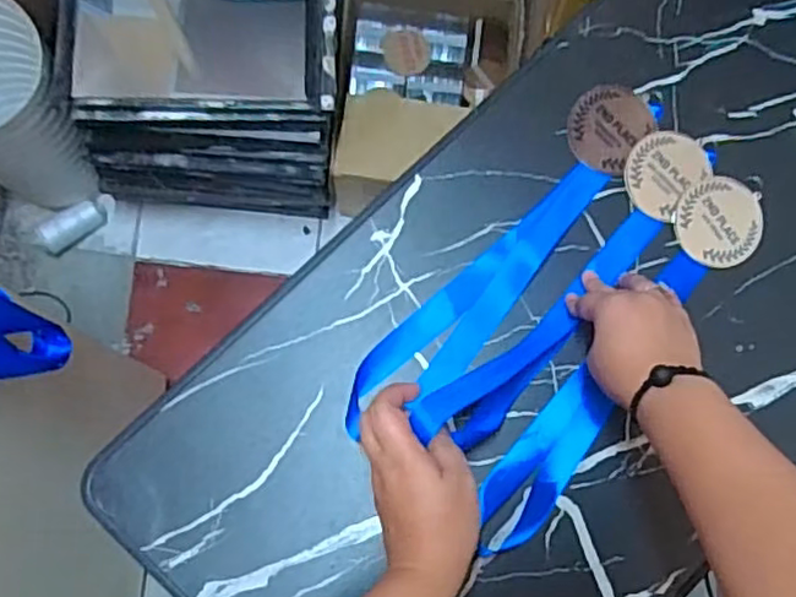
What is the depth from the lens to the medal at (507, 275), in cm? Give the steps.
Opposite edges: (637, 95), (354, 439)
Physical span across the view ≈ 36.4 cm
Apparent span = sqrt((637 - 354)^2 + (439 - 95)^2) = 445 px
Focal length ≈ 760 px
Depth = focal length * physical span / apparent span = 760 * 36.4 / 445 = 62.2 cm
